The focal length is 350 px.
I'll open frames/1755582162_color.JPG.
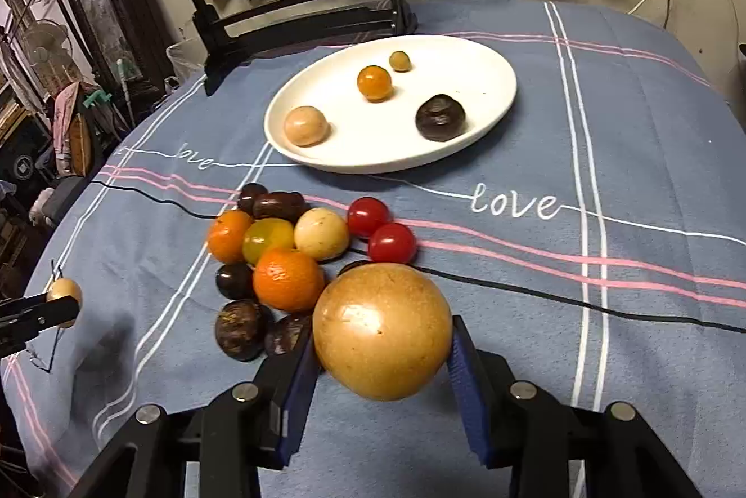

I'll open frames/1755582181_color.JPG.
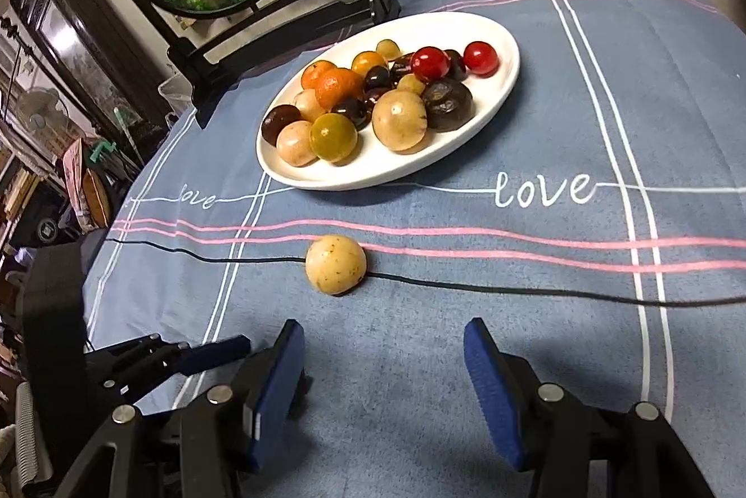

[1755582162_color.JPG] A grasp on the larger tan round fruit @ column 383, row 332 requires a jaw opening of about 4.5 centimetres.
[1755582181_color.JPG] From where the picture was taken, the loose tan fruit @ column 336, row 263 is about 20.4 centimetres away.
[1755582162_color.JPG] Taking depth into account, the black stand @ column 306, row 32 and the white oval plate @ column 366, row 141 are 30.5 centimetres apart.
